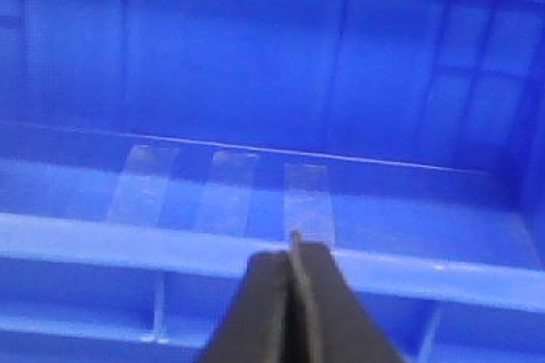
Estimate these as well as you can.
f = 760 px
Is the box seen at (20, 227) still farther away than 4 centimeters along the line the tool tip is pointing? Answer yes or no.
Yes

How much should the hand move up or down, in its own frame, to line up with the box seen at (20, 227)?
2.5 centimeters down

